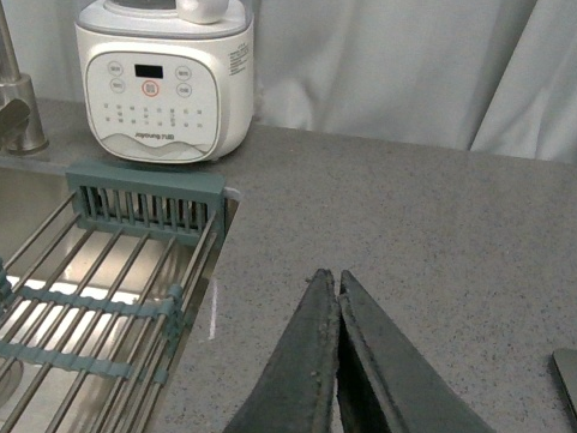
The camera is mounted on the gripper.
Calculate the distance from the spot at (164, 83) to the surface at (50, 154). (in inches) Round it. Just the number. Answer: 8
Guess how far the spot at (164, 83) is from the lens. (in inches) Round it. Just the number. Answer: 20
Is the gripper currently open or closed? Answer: The gripper appears to be closed, as the tips of its fingers are together.
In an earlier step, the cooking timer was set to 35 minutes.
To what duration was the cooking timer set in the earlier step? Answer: 35 minutes
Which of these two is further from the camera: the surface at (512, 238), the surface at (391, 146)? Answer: surface at (391, 146)
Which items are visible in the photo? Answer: A white electric cooker, a sink with a rack of metal rods and green strips across it, part of a metal tap, a grey speckled countertop, a pale curtain, a dark flat object at the right edge and the dark gripper fingers are visible.
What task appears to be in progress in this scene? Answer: No specific task is evident, as the gripper is positioned over a kitchen counter without visibly handling anything.
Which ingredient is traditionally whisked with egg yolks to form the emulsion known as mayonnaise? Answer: Oil
